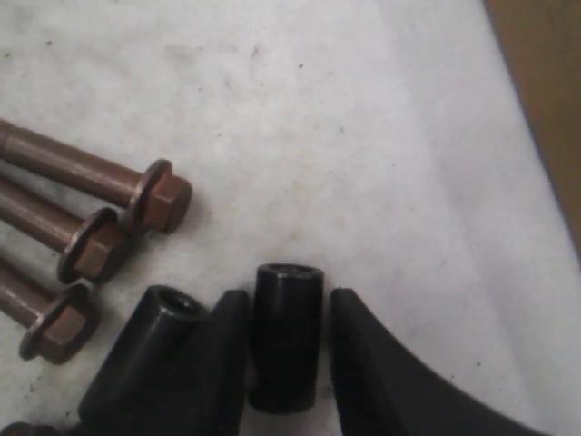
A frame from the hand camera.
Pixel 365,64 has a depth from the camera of 12.5 cm.
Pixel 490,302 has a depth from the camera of 12.9 cm.
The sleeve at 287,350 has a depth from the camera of 10.9 cm.
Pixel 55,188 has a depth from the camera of 11.9 cm.
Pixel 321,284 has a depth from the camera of 11.4 cm.
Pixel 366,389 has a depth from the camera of 7.9 cm.
